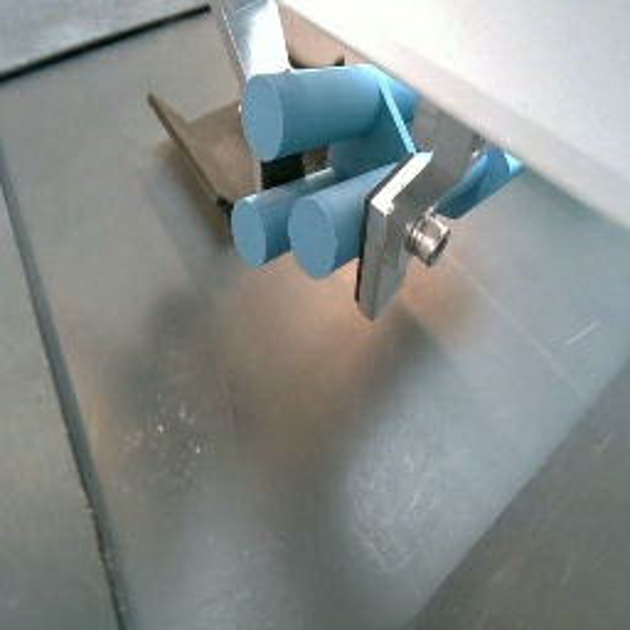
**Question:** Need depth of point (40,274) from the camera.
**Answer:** About 10.5 inches.

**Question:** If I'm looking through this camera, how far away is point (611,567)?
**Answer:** About 5.5 inches.

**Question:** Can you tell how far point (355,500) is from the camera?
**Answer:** About 7.6 inches.

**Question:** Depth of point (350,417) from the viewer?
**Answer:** About 8.5 inches.

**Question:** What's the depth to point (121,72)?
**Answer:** About 15.6 inches.

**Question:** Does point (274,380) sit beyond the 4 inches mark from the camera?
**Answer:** Yes.

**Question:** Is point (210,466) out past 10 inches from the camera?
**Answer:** No.

